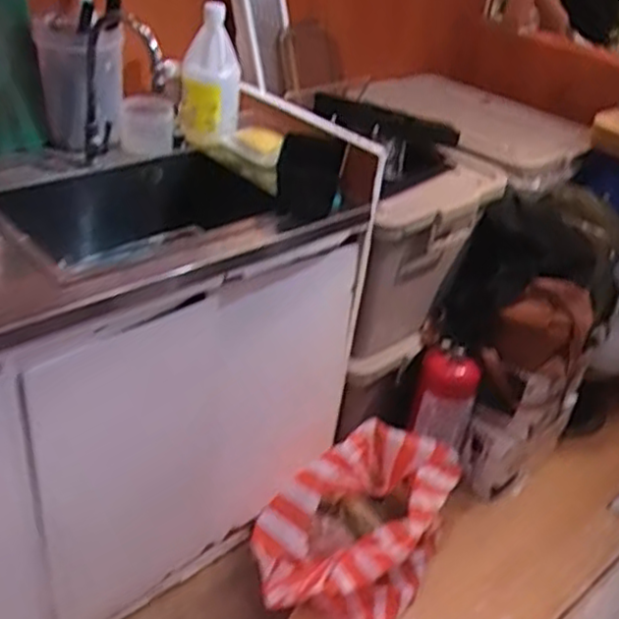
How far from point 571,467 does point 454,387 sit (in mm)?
496

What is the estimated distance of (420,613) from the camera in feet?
4.899

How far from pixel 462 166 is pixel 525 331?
37.8 centimetres

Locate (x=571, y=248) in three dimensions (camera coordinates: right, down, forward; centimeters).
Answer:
(54.1, -12.6, 153.9)

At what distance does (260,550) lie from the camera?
4.722 feet

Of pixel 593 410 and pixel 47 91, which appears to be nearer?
pixel 47 91

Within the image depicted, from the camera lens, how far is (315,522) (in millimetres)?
1435

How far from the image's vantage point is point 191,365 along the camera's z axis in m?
1.265

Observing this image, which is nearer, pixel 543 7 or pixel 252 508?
pixel 252 508

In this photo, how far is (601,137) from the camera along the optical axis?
1646 mm

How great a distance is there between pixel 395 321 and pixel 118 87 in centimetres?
74.8

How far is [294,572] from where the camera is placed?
1442mm

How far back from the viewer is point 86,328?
1.009 m

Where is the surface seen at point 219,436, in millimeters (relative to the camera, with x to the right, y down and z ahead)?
(-178, 252, 1426)

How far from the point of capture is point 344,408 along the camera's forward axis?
5.195ft

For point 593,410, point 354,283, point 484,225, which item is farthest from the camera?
point 593,410

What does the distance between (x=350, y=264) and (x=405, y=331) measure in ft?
1.130

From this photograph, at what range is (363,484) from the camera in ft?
4.938

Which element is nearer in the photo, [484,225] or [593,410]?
[484,225]

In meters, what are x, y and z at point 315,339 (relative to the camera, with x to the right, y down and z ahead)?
(0.012, 0.059, 1.425)

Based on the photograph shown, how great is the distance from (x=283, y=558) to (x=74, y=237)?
754mm

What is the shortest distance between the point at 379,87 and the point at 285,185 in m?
0.658

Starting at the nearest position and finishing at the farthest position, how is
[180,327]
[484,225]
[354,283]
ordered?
[180,327]
[354,283]
[484,225]
